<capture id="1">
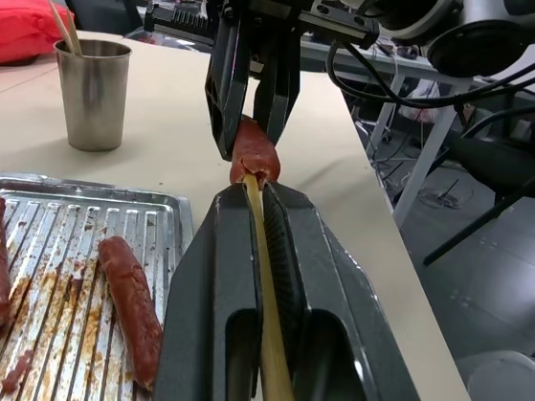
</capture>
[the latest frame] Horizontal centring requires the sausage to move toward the right.
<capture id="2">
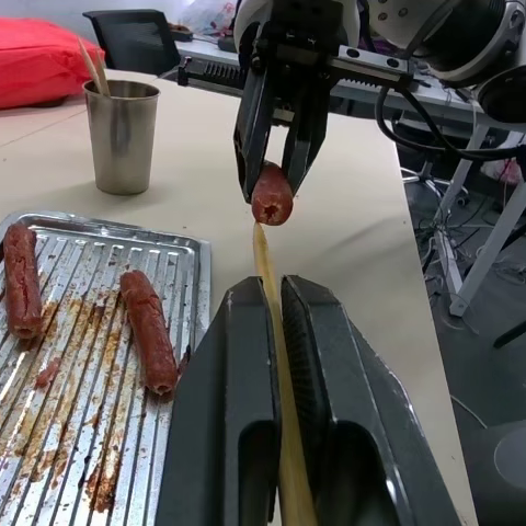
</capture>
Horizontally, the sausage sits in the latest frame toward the left.
